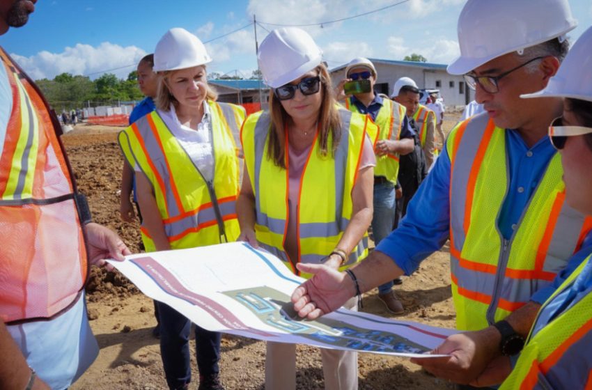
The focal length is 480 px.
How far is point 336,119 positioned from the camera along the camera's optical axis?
2.54m

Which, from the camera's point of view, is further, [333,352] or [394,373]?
[394,373]

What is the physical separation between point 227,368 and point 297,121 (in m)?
2.10

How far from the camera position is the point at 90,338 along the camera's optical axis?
1.83 m

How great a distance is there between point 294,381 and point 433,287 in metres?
3.07

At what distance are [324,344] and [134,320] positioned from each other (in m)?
3.73

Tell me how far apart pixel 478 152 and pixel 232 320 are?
1.03 meters

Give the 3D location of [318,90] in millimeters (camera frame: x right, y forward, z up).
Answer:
(118, 2488, 544)

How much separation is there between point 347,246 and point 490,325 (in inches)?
34.3

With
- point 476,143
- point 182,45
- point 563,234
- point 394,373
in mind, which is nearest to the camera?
point 563,234

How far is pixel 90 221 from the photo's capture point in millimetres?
1907

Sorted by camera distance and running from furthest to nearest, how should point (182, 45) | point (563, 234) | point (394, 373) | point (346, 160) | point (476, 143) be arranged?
1. point (394, 373)
2. point (182, 45)
3. point (346, 160)
4. point (476, 143)
5. point (563, 234)

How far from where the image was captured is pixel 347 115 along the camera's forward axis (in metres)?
2.60

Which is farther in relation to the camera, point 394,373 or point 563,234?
point 394,373

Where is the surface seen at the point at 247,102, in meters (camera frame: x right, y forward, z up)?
(-4.37, 42.97, 8.39)

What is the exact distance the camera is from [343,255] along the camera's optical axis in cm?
228

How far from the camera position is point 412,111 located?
243 inches

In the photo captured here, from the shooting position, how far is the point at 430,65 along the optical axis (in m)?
35.4

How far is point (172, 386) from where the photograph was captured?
118 inches

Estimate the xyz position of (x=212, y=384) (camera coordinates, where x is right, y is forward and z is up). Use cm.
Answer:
(-56, 315, -126)

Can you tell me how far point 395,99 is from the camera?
6688 mm

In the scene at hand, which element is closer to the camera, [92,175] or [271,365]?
[271,365]

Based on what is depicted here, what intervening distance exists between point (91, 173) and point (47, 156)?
995 centimetres
